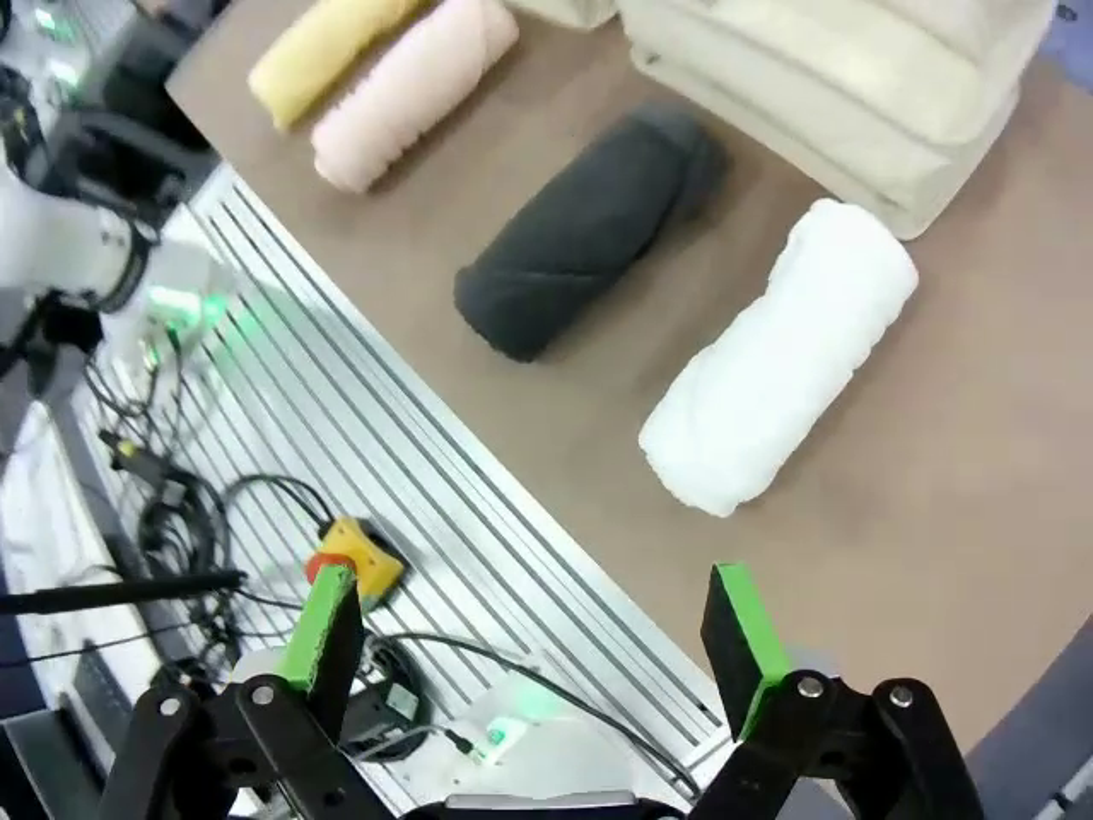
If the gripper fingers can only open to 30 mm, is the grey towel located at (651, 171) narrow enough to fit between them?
No
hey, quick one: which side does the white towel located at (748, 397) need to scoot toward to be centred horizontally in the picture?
left
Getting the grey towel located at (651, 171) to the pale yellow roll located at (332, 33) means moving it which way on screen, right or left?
left
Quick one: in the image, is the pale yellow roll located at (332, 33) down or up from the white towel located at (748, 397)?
up
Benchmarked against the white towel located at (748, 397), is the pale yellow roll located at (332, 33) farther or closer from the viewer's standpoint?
farther
